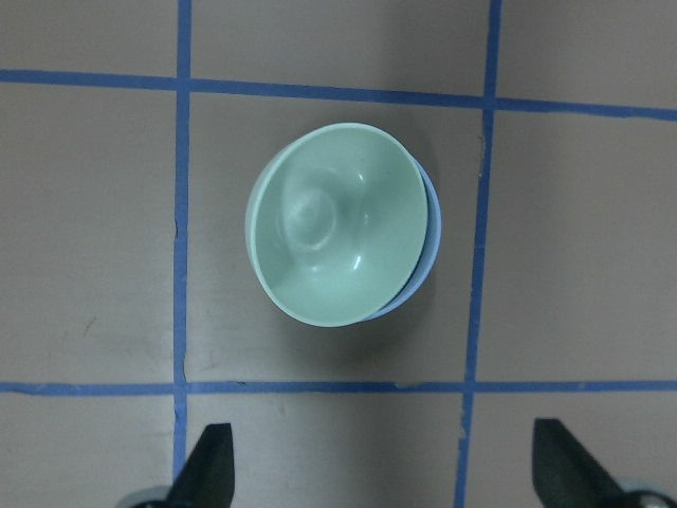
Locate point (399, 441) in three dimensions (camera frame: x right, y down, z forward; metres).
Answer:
(0.050, 0.160, 0.422)

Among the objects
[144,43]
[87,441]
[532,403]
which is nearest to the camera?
[144,43]

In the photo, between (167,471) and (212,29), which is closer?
(212,29)

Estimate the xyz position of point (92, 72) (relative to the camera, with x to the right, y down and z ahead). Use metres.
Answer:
(-0.186, -0.137, 0.366)

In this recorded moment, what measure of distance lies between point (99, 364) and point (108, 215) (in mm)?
119

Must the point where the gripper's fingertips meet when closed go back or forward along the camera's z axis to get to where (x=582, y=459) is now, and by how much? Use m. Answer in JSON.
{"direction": "back", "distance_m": 0.042}

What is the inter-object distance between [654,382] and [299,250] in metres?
0.340

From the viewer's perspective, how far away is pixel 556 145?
408 millimetres

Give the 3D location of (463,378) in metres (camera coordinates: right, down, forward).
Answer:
(0.105, 0.105, 0.422)

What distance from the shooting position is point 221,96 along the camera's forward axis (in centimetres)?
37.7

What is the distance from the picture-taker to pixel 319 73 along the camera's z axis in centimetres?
38.3

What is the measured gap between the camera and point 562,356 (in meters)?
0.428

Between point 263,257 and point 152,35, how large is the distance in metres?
0.188

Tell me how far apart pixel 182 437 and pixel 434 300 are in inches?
9.33

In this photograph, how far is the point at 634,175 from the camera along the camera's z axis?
41.7 cm

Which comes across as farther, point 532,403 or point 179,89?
point 532,403

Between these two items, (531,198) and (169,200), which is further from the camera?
(531,198)

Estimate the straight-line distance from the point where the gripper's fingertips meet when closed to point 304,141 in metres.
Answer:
0.219

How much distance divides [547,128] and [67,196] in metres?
0.386

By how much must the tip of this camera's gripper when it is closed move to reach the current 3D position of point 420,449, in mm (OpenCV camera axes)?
(56, 110, 264)

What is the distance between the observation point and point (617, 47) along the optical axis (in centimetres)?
40.4

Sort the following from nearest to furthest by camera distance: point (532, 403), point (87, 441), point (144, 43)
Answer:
1. point (144, 43)
2. point (87, 441)
3. point (532, 403)

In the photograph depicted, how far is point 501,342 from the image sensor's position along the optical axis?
421 mm

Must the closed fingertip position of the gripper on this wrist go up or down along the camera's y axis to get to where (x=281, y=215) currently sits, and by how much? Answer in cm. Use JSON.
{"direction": "up", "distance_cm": 8.8}

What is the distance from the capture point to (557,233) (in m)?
0.416

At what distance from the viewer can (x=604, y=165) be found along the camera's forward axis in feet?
1.357

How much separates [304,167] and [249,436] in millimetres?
226
